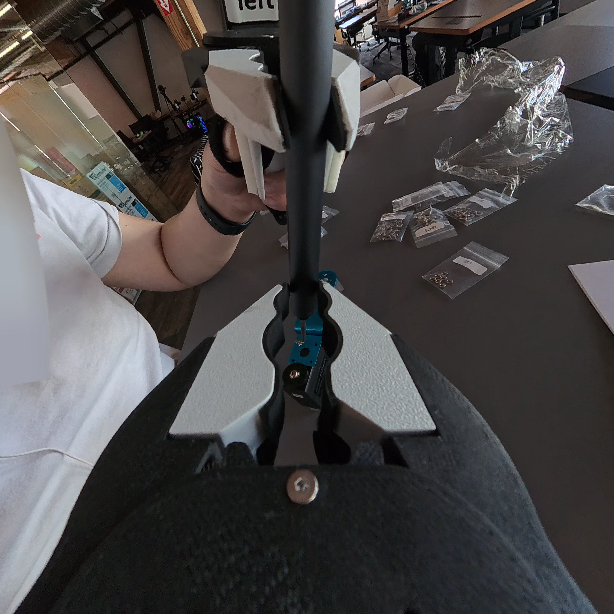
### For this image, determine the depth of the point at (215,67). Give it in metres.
0.105

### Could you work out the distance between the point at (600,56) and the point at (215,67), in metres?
0.639

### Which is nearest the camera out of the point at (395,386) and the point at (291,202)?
point at (395,386)

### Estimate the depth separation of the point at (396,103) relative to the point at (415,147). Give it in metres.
0.154

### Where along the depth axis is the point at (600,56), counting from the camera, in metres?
0.397

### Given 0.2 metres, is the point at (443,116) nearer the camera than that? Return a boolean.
false

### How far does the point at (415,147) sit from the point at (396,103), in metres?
0.250

